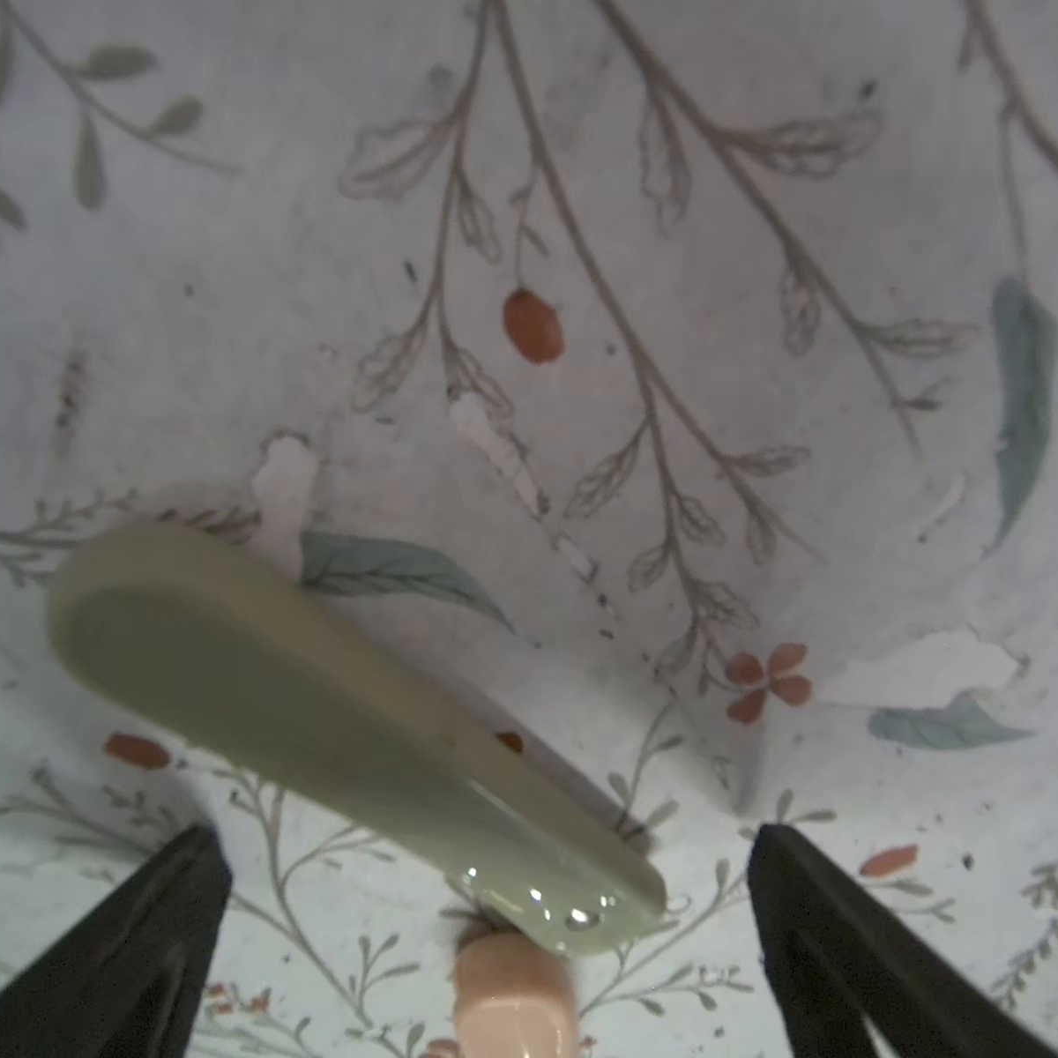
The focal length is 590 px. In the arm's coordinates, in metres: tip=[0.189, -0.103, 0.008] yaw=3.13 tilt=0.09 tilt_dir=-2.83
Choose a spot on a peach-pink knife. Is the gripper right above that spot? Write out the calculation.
Peach-pink knife: at (517, 998)
Spot straight below the gripper: (501, 860)
Error right in the image: about 0.002 m
Error up in the image: about -0.026 m
Image right, in the arm's axes = (cos(yaw), sin(yaw)) = (cos(3.13), sin(3.13)) = (-1.000, 0.012)
Image up, in the arm's axes = (-sin(yaw), cos(yaw)) = (-0.012, -1.000)
Move = error right * image right + error up * image up = 0.002 * (-1.000, 0.012) + (-0.026) * (-0.012, -1.000) = (-0.002, 0.026) m
Goal = tip + move = (0.189, -0.103) + (-0.002, 0.026) = (0.187, -0.077) m
Distance to move = sqrt((-0.002)^2 + 0.026^2) = 0.026 m
Lined up (within 0.02 m)? 0.026 >= 0.02, so no
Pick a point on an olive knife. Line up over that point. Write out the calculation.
Olive knife: at (336, 716)
Spot straight below the gripper: (501, 860)
Error right in the image: about -0.021 m
Error up in the image: about 0.034 m
Image right, in the arm's axes = (cos(yaw), sin(yaw)) = (cos(3.13), sin(3.13)) = (-1.000, 0.012)
Image up, in the arm's axes = (-sin(yaw), cos(yaw)) = (-0.012, -1.000)
Move = error right * image right + error up * image up = -0.021 * (-1.000, 0.012) + 0.034 * (-0.012, -1.000) = (0.021, -0.034) m
Goal = tip + move = (0.189, -0.103) + (0.021, -0.034) = (0.210, -0.137) m
Distance to move = sqrt(0.021^2 + (-0.034)^2) = 0.040 m
Lined up to begin with (within 0.02 m)? 0.040 >= 0.02, so no
